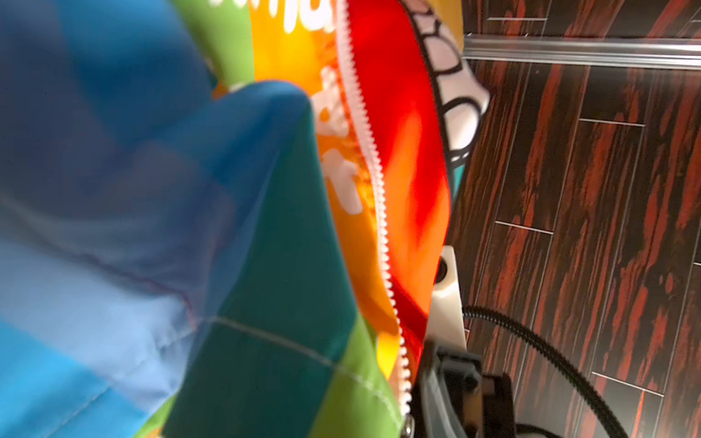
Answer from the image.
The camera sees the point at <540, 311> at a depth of 59.3cm.
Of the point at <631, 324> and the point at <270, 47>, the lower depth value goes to the point at <270, 47>.
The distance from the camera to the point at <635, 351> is 52.3cm.
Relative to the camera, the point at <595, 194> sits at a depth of 59.1cm.
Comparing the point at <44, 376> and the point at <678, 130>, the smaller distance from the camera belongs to the point at <44, 376>.
